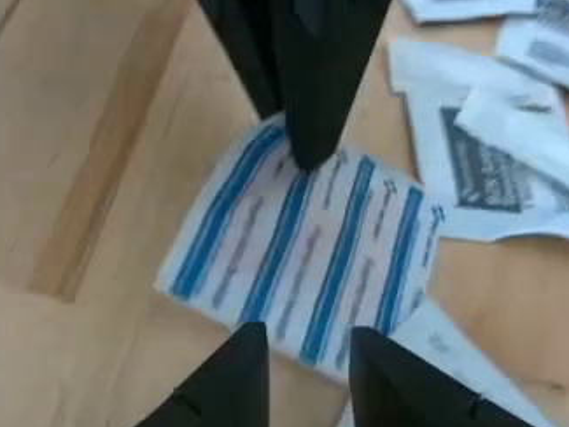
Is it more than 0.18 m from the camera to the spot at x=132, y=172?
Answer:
no
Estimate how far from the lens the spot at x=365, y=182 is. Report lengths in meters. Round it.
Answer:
0.16 m
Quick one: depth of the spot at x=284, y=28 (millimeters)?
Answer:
117 mm
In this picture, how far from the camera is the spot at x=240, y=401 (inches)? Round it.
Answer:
3 in
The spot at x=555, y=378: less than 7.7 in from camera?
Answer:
yes
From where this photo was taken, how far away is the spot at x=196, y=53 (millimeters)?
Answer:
163 mm
